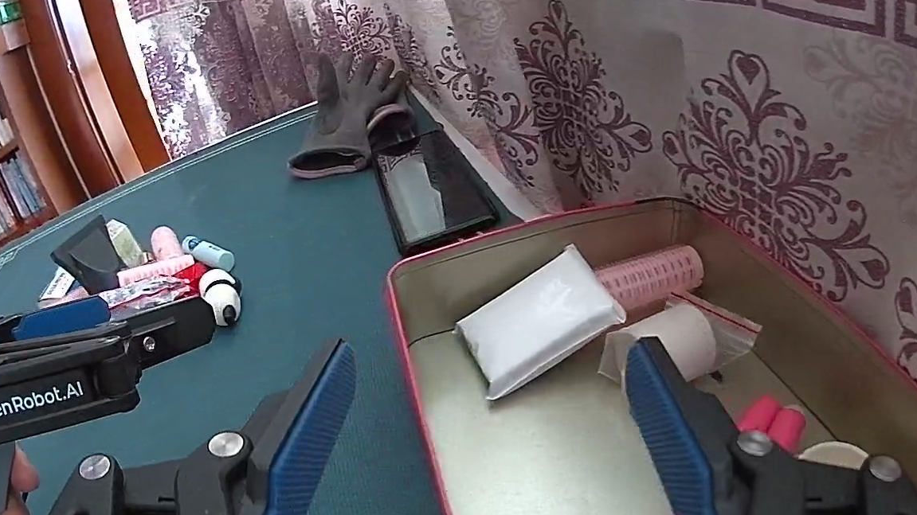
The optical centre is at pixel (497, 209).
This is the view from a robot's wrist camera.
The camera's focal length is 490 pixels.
1. camera frame is x right, y down, z forward. where is the pink roller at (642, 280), in millimeters?
(84, 33, 259)
2. Hey, could you tell me where the white packet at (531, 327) sits relative to the gripper camera? Give me x, y, z in millimeters, with the axes defined as x right, y down, z forward.
(21, 52, 234)
